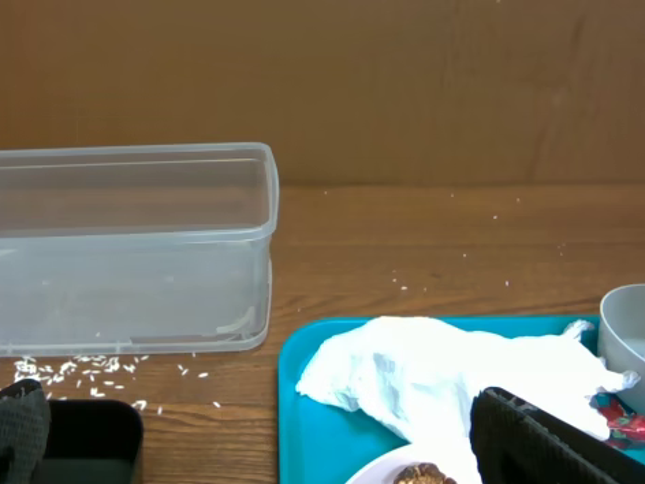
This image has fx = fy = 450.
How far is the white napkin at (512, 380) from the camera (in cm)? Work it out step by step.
Actual size ≈ 20.3 cm
Edges: (299, 380), (637, 380)
Apparent size = 637 - 299 = 338 px
Depth = focal length × actual size / apparent size = 450 × 20.3 / 338 = 27.0 cm
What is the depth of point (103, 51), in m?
0.542
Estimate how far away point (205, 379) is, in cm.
31.6
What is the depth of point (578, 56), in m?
0.514
